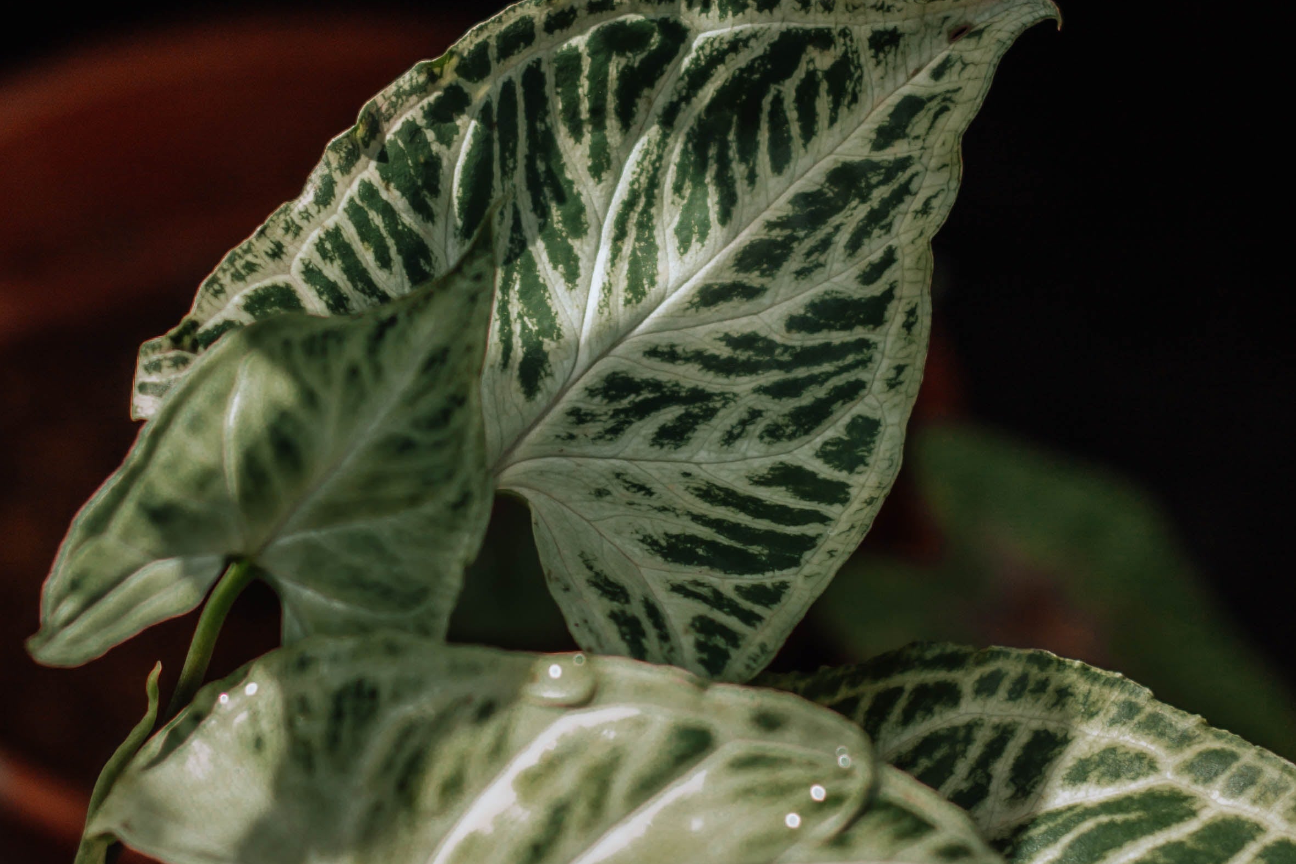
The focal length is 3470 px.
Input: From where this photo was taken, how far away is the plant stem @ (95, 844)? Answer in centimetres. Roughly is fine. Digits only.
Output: 41
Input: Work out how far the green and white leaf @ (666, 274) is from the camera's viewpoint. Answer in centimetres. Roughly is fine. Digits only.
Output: 43
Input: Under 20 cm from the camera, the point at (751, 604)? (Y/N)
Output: N.
